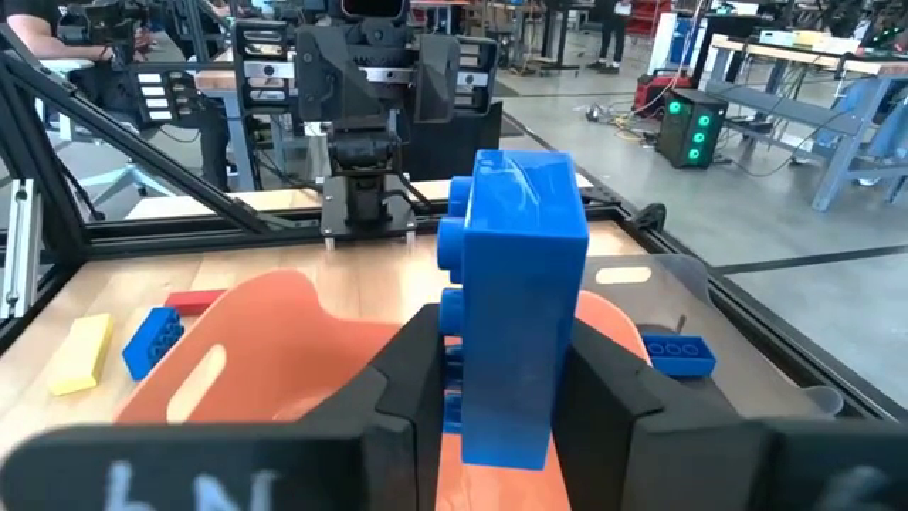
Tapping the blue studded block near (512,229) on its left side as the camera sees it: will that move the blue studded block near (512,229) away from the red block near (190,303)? Yes.
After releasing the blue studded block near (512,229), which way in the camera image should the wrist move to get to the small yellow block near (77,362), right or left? Left.
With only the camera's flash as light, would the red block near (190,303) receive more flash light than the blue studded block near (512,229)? No.
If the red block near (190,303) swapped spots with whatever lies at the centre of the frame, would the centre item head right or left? Left.
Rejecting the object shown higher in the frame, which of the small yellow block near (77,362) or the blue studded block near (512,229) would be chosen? The small yellow block.
